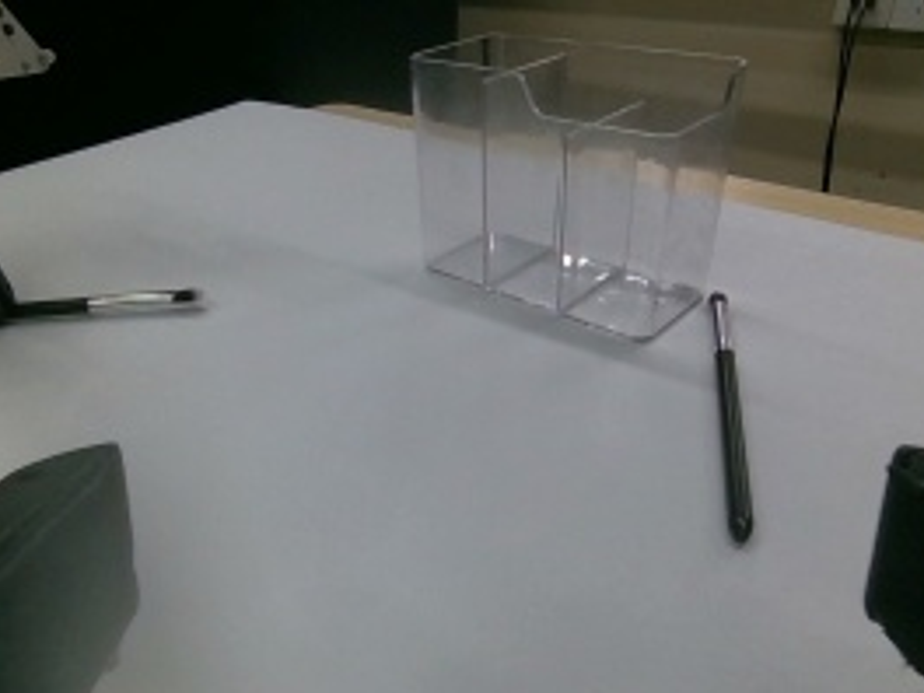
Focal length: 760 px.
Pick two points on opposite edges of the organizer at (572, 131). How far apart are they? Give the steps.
True span ≈ 13.1 cm
Edge pixels: (420, 168), (719, 201)
Apparent span = √((719 − 420)² + (201 − 168)²) = 301 px
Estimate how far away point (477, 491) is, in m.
0.25
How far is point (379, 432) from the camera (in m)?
0.28
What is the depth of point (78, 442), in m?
0.28
